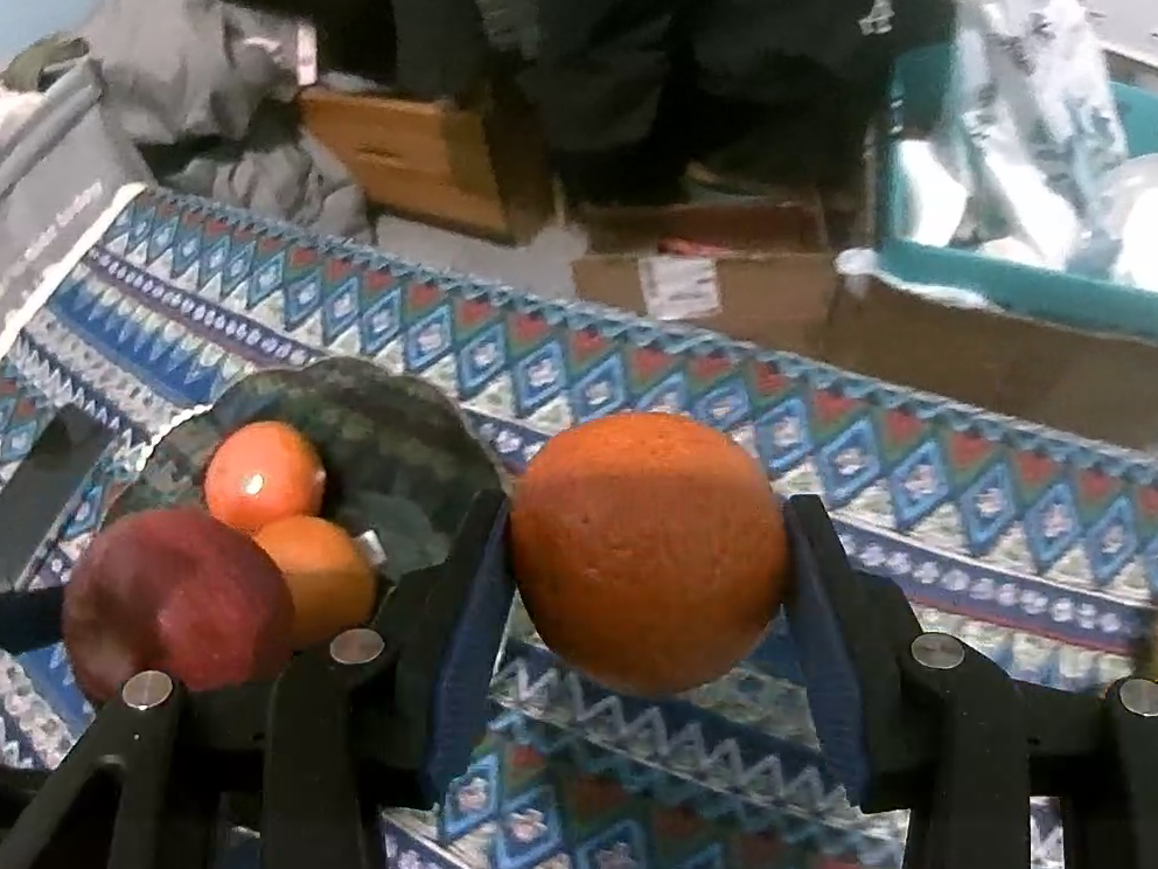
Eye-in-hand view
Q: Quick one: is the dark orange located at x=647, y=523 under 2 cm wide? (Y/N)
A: N.
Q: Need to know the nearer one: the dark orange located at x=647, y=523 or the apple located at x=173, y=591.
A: The dark orange.
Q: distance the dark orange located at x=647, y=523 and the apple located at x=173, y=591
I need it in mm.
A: 138 mm.
